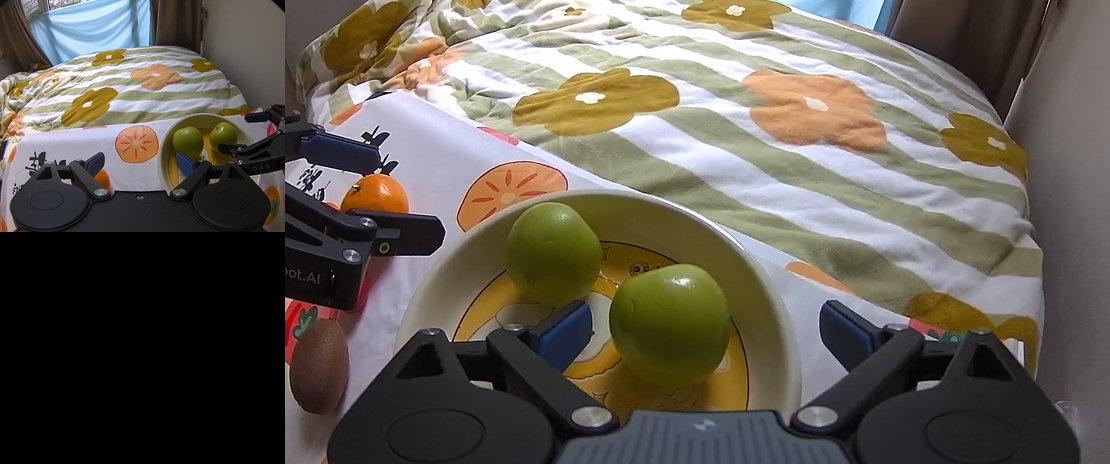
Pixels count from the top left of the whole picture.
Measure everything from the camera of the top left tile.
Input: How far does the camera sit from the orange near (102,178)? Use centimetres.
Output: Somewhere near 17.3cm.
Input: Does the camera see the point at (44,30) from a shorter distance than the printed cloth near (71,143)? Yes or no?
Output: no
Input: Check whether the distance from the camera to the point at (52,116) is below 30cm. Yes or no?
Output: no
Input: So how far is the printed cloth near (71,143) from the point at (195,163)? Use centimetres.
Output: Estimated: 25.0cm.
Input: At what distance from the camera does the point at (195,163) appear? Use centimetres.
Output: Maybe 10.7cm.
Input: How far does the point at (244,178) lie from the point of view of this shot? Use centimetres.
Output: About 6.7cm from the camera.
